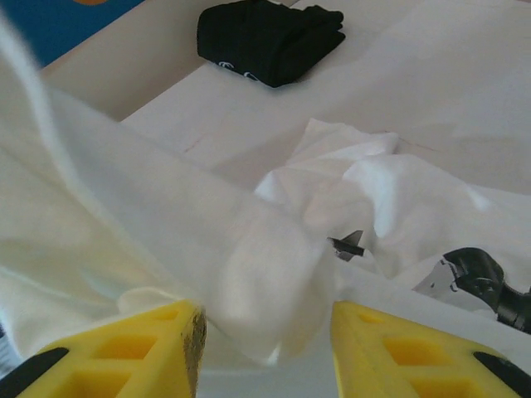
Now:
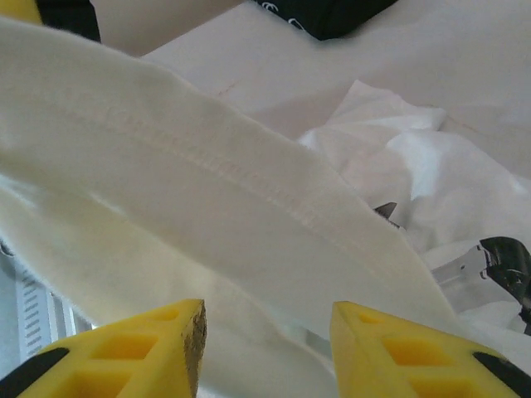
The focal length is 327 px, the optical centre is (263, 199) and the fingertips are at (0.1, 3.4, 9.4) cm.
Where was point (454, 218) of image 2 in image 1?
[417, 237]
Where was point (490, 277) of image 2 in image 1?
[461, 288]
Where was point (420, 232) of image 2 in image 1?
[386, 256]
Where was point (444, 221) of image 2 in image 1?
[408, 242]
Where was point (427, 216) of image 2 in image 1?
[391, 239]
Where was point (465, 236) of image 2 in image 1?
[430, 253]
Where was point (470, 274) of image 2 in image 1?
[440, 290]
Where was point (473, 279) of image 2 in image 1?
[444, 294]
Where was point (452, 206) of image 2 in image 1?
[414, 225]
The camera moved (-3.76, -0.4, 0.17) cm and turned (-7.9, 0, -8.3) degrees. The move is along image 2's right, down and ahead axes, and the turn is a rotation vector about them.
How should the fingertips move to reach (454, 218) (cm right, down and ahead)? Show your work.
Match in image 1: (417, 237)
Lens distortion: small
With the camera's turn undone = (417, 237) rotated by (7.9, 0, 8.3) degrees = (412, 213)
Parallax in x = 412 - 454 = -42 px
Pixels from centre = 412 - 263 = 149 px
Depth = (focal length × move right - pixels from centre × move ahead) / parallax = (327 × (-3.76) - 149 × 0.17) / (-42) = (-1229.52 - 25.33) / (-42) = -1254.85 / (-42) = 29.9 cm
Right of the camera = (x - centre x) × depth / focal length = (454 - 263) × 29.9 / 327 = 17.5 cm
Down from the camera = (y - centre y) × depth / focal length = (218 - 199) × 29.9 / 327 = 1.7 cm
Offset = (right, down, depth) - fingertips = (17.5, 1.7, 29.9) - (0.1, 3.4, 9.4) = (17.4, -1.7, 20.5) cm
If I closed now, would that point be between the fingertips? no
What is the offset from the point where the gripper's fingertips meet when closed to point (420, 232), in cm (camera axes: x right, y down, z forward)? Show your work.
Match in image 1: (386, 256)
Lens distortion: small
With the camera's turn undone = (386, 256) rotated by (7.9, 0, 8.3) degrees = (378, 227)
Parallax in x = 378 - 420 = -42 px
Pixels from centre = 378 - 263 = 115 px
Depth = (focal length × move right - pixels from centre × move ahead) / parallax = (327 × (-3.76) - 115 × 0.17) / (-42) = (-1229.52 - 19.55) / (-42) = -1249.07 / (-42) = 29.7 cm
Right of the camera = (x - centre x) × depth / focal length = (420 - 263) × 29.7 / 327 = 14.3 cm
Down from the camera = (y - centre y) × depth / focal length = (232 - 199) × 29.7 / 327 = 3.0 cm
Offset = (right, down, depth) - fingertips = (14.3, 3.0, 29.7) - (0.1, 3.4, 9.4) = (14.2, -0.4, 20.3) cm
If I closed now, would that point be between the fingertips? no
